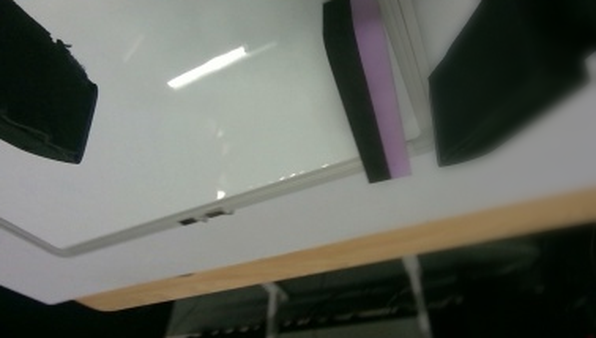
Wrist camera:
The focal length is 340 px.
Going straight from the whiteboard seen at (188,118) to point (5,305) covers 0.808m.
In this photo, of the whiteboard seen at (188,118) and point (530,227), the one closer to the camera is the whiteboard seen at (188,118).
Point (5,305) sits 0.736m from the camera.
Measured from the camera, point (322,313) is 2.062m away.
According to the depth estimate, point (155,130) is 0.261m from the camera.
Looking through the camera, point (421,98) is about 0.230m away.
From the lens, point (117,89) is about 0.235m away.
